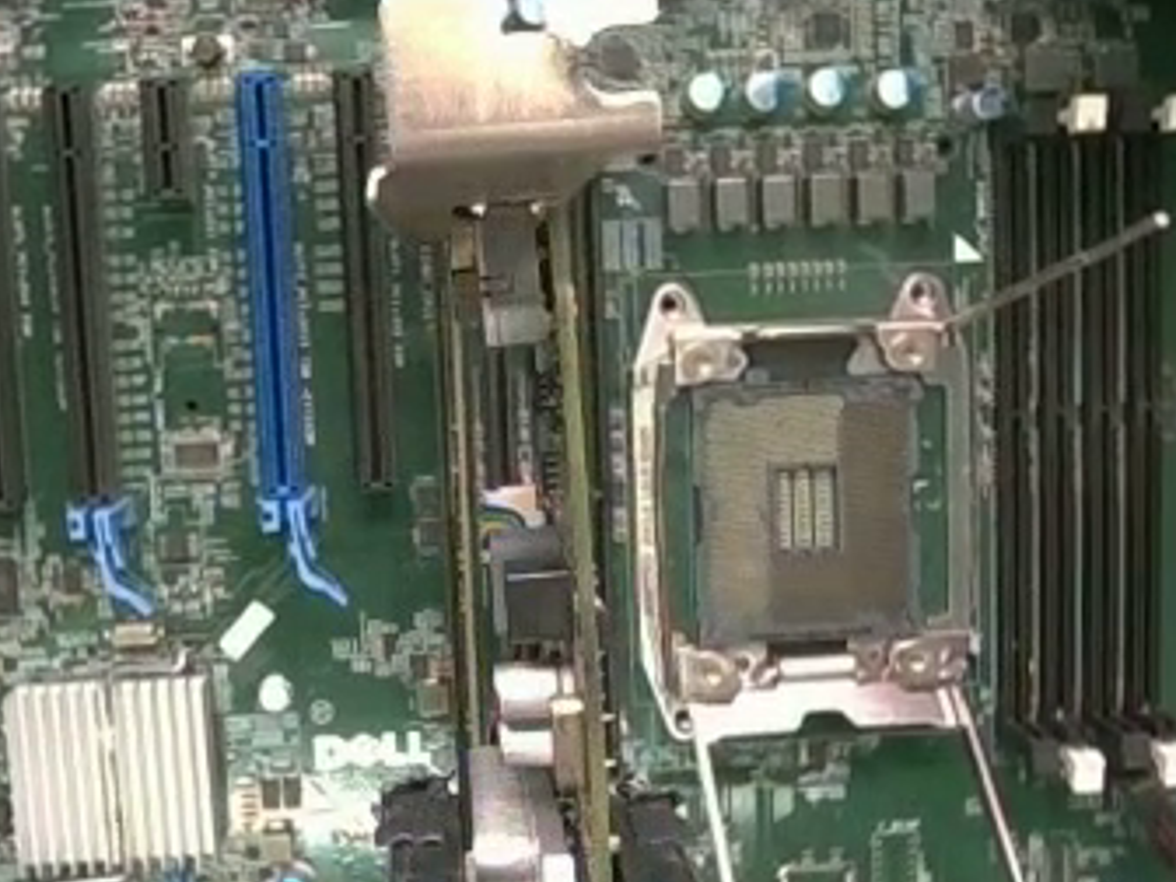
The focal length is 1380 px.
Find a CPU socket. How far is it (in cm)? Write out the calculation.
Pixel: (803, 488)
Edges: (795, 325), (812, 716)
Apparent size = sqrt((812 - 795)^2 + (716 - 325)^2) = 391 px
Physical size: about 8.6 cm
Depth = focal length * physical size / apparent size = 1380 * 8.6 / 391 = 30.4 cm
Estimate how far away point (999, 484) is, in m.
0.31
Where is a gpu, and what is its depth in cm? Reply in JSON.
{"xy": [512, 439], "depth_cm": 30.2}
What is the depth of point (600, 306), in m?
0.30
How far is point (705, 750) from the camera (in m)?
0.30
